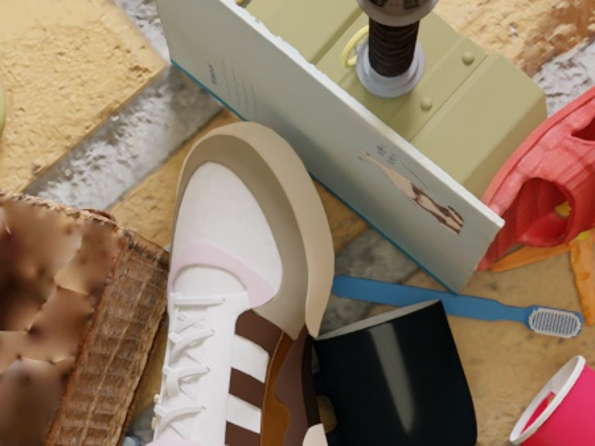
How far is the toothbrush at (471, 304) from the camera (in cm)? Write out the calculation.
Edges: (331, 285), (582, 328)
Actual span parallel to the image plane ≈ 16.7 cm
Span in the image = √((582 - 331)² + (328 - 285)²) = 255 px
Focal length ≈ 1210 px
Depth = focal length · actual span / span in the image = 1210 · 16.7 / 255 = 79.2 cm
